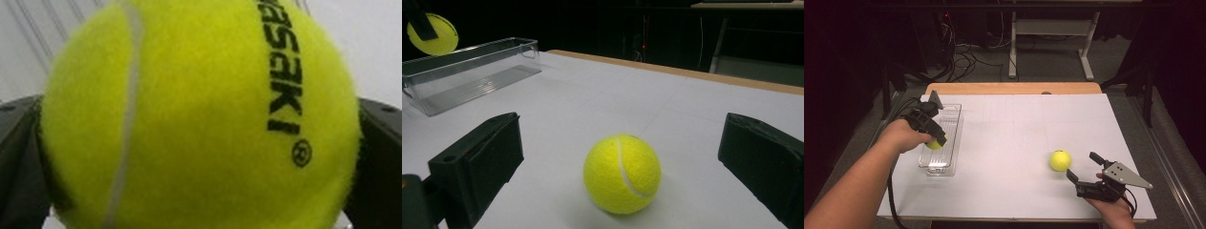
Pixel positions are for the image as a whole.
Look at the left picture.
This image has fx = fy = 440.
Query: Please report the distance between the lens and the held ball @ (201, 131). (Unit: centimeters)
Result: 6.0 cm
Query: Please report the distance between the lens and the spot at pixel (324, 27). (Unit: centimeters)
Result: 21.5 cm
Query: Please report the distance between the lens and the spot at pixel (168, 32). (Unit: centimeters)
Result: 6.3 cm
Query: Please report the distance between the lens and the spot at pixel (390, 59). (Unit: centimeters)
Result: 22.5 cm
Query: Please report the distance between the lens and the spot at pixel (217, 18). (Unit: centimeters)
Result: 6.5 cm
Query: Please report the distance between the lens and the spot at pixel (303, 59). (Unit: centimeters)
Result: 6.6 cm
